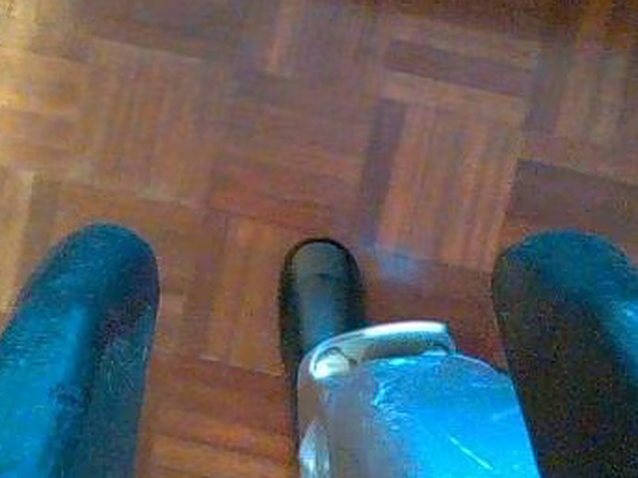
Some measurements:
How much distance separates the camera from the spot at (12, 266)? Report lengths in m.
It's about 0.644 m away.

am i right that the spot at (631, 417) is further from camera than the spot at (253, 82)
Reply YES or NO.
NO

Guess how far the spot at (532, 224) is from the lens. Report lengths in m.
About 0.660 m from the camera.

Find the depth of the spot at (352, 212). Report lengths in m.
0.653 m or so.

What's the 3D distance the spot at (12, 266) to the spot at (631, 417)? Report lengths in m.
Approximately 0.647 m.

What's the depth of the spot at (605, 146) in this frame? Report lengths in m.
It's roughly 0.657 m from the lens.

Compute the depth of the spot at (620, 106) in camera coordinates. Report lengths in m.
Approximately 0.654 m.

